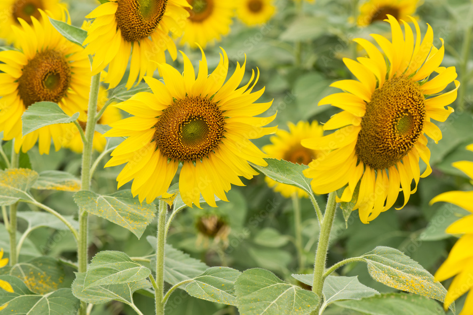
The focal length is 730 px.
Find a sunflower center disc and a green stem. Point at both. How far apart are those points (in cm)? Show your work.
Sunflower center disc: at (391, 123), depth ≈ 65.4 cm
Green stem: at (298, 230), depth ≈ 123.0 cm
Gap across the image ≈ 17.0 cm
Depth gap = 123.0 − 65.4 = 57.6 cm
Straight-line distance = √(gap across the image² + depth gap²) = √(17.0² + 57.6²) = 60.1 cm
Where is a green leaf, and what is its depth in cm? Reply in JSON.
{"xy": [118, 209], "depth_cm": 73.4}
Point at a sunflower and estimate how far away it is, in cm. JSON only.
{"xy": [383, 121], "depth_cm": 65.2}
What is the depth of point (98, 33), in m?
0.719
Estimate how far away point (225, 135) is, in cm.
72.6
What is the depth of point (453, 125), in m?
1.207
